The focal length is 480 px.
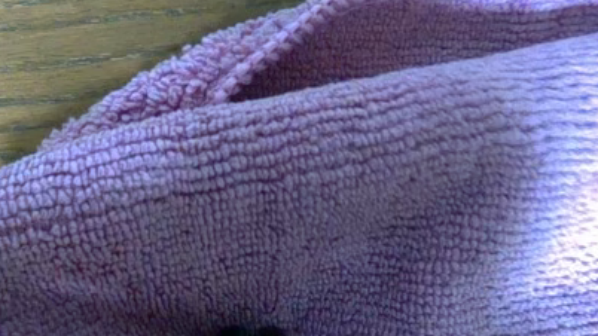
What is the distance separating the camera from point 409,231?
0.092 m

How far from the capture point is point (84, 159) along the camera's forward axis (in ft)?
0.242

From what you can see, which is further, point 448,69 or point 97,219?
point 448,69

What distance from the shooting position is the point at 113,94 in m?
0.087

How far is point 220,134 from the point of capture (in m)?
0.078

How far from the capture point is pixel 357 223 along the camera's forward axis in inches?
3.44

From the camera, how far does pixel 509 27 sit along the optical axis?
10.4 centimetres

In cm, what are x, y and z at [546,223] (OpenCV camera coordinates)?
(4.7, 1.1, 9.8)

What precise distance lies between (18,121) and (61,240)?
3.5cm

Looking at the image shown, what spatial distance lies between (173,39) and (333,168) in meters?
0.043

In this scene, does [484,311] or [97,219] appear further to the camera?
[484,311]

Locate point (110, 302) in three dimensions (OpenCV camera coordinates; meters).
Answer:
(-0.032, 0.023, 0.079)

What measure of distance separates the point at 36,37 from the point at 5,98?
14mm

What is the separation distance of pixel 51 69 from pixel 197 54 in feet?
0.103

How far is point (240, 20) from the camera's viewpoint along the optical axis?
99mm

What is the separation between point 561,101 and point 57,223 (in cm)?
9.1

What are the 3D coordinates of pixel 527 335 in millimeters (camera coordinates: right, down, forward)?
(44, 33, 98)

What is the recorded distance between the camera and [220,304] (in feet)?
0.281

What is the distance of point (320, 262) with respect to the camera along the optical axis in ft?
0.290
